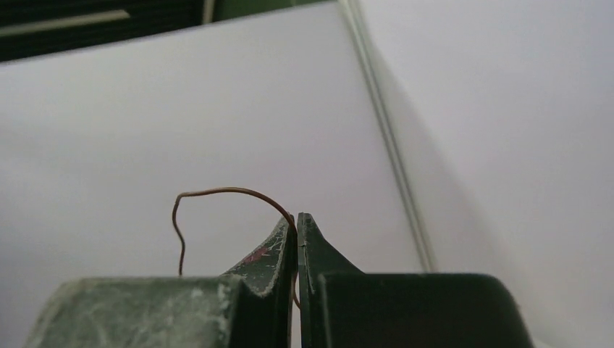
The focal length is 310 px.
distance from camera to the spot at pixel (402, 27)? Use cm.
73.3cm.
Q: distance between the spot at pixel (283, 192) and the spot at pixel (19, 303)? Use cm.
59.4cm.
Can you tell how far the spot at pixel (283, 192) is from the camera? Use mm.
805mm.
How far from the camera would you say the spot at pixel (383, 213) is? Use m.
0.897m.
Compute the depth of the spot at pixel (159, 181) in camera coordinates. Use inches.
28.2in.
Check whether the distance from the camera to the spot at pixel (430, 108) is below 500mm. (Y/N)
N.
